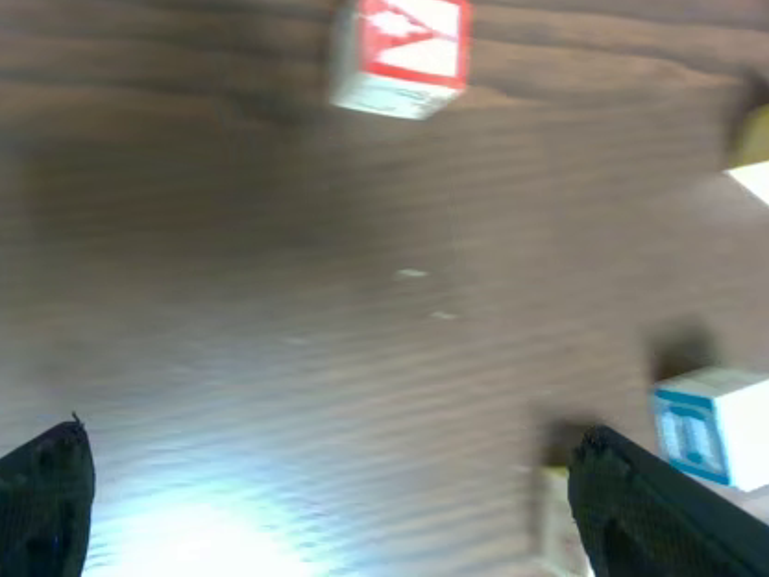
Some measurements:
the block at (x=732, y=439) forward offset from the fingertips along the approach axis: 76mm
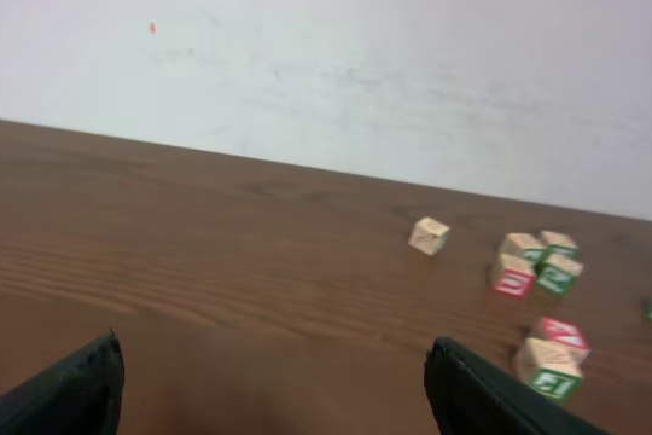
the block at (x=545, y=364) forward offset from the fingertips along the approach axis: 145mm
